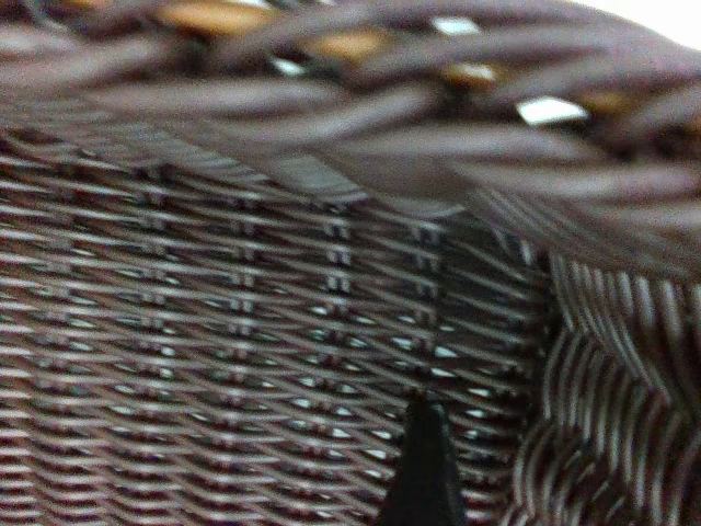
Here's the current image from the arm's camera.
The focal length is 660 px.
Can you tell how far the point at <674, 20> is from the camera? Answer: Roughly 13.7 cm.
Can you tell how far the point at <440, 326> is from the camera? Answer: Roughly 13.7 cm.
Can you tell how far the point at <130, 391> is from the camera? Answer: Roughly 15.8 cm.
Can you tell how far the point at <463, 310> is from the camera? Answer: Roughly 13.6 cm.
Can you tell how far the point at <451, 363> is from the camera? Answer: Roughly 13.9 cm.
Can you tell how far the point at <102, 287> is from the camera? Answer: Roughly 14.7 cm.
